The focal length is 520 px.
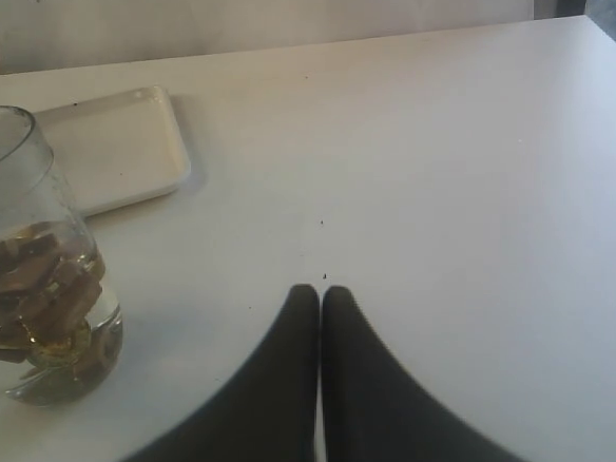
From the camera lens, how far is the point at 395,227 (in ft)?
1.22

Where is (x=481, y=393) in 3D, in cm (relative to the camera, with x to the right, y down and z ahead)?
(8.7, 8.1, 26.7)

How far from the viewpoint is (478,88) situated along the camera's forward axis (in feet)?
1.68

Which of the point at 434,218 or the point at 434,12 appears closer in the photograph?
the point at 434,218

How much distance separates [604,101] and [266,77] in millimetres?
349

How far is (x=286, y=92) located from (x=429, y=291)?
32.2 cm

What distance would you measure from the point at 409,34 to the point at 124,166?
38.9 centimetres

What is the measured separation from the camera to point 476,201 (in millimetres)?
380

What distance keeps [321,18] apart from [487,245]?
39.9 centimetres

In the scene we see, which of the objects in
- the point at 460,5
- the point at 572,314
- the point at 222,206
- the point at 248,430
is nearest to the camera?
the point at 248,430

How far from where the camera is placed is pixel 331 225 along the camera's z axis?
38.1 cm

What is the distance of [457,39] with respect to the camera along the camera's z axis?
0.61m

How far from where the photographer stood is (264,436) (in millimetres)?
64

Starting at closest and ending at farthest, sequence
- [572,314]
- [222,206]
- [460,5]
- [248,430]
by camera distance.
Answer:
[248,430], [572,314], [222,206], [460,5]

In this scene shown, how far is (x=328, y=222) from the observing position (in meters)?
0.39

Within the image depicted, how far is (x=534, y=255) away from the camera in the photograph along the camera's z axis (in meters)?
0.33

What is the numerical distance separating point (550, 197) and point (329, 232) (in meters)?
0.16

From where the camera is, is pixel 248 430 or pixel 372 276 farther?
pixel 372 276

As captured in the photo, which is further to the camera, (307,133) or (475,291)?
(307,133)

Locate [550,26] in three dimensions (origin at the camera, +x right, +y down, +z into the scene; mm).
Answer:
(287, -242, 605)

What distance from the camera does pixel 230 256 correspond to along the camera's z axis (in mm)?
370

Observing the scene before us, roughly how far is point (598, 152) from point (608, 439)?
24.6 centimetres

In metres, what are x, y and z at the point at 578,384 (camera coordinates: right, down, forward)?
(0.134, 0.076, 0.264)
